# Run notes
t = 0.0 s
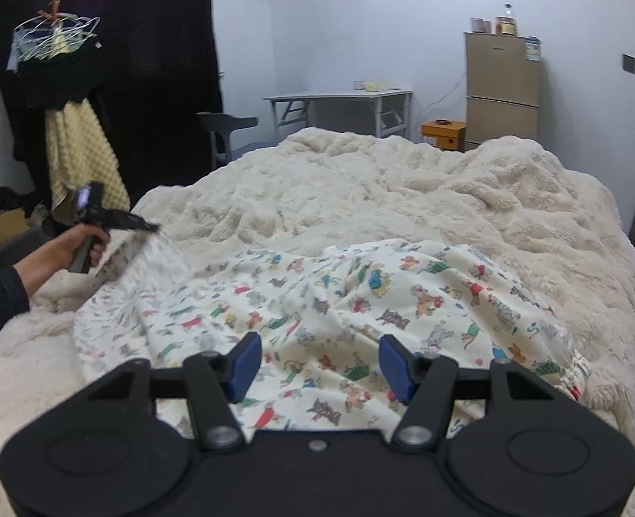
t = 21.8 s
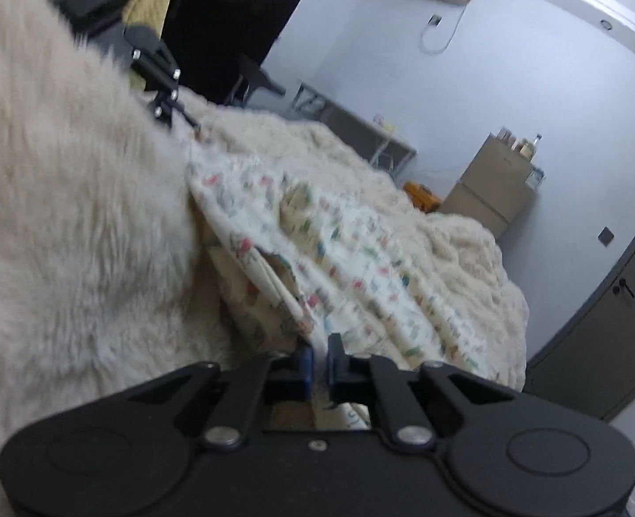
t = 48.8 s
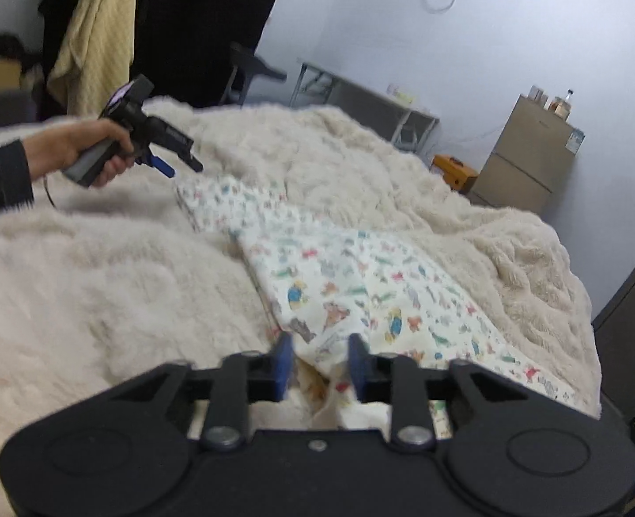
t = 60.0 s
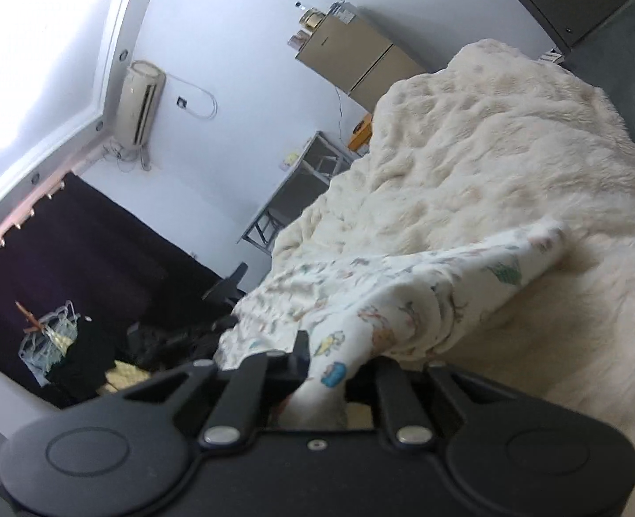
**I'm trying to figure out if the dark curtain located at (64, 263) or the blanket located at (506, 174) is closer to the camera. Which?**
The blanket.

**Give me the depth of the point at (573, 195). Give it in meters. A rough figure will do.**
0.2 m.

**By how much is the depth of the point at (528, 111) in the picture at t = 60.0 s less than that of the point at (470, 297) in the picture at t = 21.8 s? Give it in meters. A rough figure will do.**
0.3 m.

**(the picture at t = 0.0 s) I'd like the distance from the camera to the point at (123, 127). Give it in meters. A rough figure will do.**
1.7 m.

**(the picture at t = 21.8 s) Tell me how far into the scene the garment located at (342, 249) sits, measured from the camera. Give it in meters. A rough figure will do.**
0.4 m.

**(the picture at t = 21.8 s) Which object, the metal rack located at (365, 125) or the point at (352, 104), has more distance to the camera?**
The point at (352, 104).

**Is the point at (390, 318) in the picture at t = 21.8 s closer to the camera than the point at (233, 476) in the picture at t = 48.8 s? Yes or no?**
No.

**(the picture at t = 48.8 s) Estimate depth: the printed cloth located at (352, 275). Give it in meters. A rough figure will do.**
0.3 m.

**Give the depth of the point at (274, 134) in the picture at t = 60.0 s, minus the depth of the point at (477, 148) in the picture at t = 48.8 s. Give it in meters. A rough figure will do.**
0.5 m.

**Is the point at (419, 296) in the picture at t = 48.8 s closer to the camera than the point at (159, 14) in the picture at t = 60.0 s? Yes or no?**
Yes.

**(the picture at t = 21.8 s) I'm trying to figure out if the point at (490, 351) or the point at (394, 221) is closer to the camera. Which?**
The point at (490, 351).

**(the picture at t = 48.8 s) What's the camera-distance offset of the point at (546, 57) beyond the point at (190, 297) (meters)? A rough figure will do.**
1.2 m.

